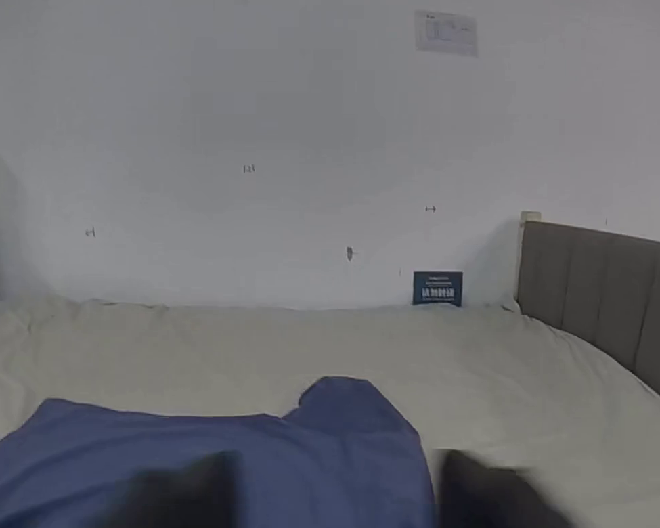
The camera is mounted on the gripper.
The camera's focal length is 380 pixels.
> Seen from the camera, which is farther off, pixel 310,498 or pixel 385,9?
pixel 385,9
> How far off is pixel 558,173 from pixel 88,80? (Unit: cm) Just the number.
181.7
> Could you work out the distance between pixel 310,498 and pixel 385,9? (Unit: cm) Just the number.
142.1
